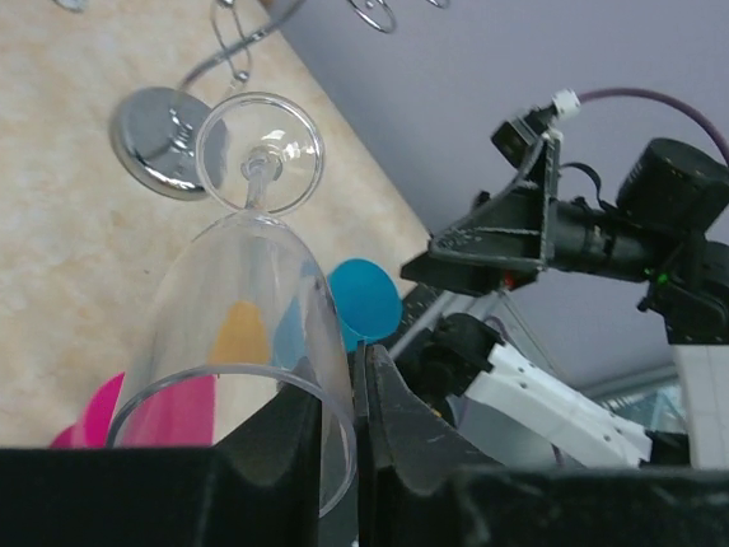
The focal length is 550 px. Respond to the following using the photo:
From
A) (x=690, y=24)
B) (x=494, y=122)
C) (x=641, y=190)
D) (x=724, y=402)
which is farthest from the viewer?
(x=494, y=122)

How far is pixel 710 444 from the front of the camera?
488 mm

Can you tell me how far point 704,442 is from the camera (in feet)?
1.611

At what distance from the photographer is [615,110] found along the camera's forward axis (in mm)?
726

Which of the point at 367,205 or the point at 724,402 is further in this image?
the point at 367,205

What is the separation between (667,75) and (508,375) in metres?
0.416

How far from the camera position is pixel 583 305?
886mm

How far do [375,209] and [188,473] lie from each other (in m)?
0.815

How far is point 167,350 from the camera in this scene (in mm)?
118

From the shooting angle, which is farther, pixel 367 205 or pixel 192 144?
pixel 367 205

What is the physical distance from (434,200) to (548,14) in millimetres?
326

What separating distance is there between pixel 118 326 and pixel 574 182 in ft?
2.073

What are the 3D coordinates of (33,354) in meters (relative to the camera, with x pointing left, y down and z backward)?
(0.294, 0.072, -0.474)

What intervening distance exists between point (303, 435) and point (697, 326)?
44.8cm

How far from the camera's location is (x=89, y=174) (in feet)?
1.887

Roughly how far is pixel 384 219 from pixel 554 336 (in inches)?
14.16

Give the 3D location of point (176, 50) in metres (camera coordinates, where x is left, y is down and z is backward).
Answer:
(0.249, -0.294, -0.720)

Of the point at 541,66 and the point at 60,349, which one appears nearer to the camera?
the point at 60,349

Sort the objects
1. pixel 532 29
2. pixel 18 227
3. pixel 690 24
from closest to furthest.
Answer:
1. pixel 18 227
2. pixel 690 24
3. pixel 532 29

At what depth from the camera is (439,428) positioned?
0.292 ft

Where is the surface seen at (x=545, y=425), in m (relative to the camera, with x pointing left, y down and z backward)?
(-0.198, 0.167, -0.605)

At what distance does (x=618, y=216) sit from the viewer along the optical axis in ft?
1.485

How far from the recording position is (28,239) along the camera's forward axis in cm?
51.1
